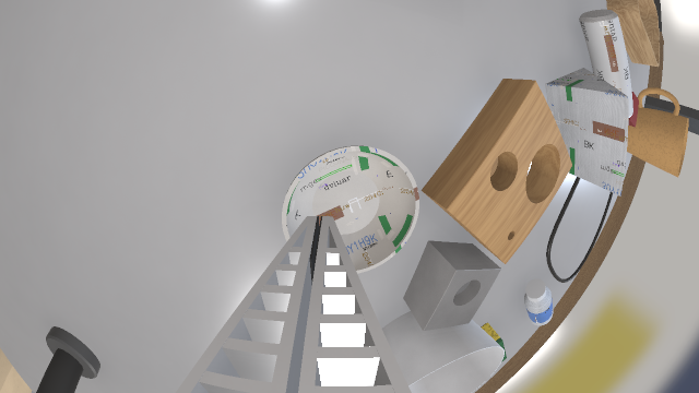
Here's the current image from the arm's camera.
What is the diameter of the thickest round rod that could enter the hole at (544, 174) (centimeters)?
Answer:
5.3
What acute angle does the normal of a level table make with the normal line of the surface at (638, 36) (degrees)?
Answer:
90
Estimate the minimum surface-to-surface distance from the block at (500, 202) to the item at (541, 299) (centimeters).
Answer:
13.8
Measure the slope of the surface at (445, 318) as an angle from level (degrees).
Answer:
0
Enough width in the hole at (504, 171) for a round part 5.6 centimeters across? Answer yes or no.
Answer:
no
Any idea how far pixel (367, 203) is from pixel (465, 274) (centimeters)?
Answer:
9.4
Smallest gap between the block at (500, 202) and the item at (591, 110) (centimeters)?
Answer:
1.2
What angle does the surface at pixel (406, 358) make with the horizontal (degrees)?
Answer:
83
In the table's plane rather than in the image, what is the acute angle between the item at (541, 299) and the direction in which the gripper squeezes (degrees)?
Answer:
49
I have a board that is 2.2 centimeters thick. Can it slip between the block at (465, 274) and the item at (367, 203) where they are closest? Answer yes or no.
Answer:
yes
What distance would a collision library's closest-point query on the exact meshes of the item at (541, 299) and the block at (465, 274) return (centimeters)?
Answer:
13.9
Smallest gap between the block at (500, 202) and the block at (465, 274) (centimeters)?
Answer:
0.5
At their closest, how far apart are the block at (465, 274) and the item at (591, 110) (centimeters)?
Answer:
13.2
